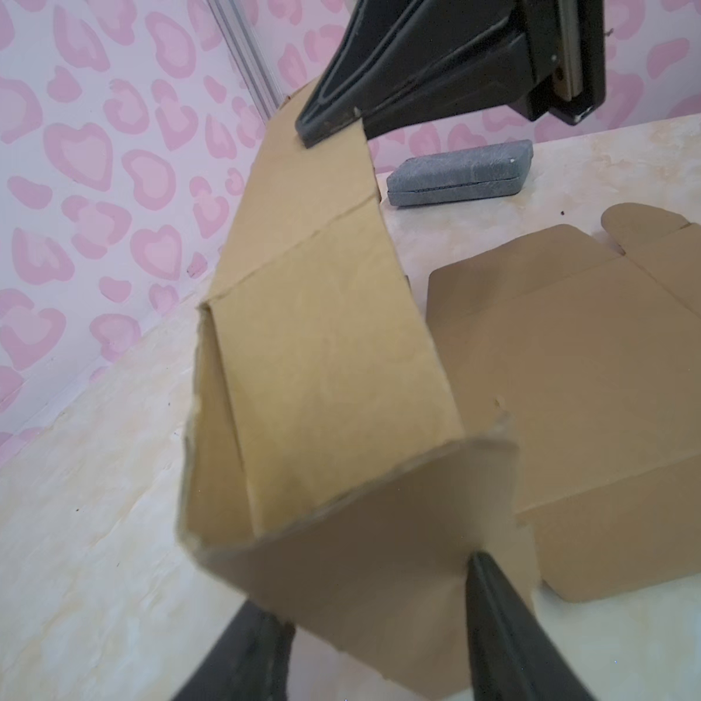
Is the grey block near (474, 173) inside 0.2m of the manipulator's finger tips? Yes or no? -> No.
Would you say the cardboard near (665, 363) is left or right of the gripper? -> Right.
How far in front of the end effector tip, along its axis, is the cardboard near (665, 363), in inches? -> 4.7in.
